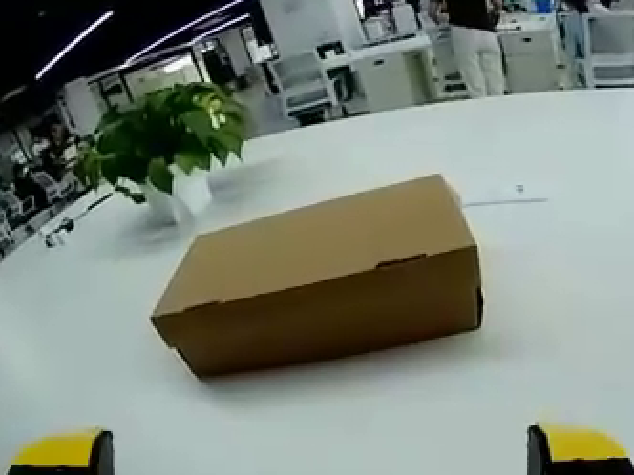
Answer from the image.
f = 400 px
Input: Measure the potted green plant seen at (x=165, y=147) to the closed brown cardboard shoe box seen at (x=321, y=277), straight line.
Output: 21.7 inches
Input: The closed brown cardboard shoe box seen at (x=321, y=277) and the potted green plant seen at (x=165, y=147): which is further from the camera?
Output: the potted green plant
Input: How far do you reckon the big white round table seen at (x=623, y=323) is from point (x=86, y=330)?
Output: 28.2 inches
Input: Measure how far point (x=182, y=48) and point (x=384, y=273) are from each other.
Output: 260.0 inches
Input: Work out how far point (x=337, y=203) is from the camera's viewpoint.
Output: 17.0 inches
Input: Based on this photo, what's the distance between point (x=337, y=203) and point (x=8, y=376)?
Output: 25.0 inches
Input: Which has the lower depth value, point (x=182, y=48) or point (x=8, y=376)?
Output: point (x=8, y=376)
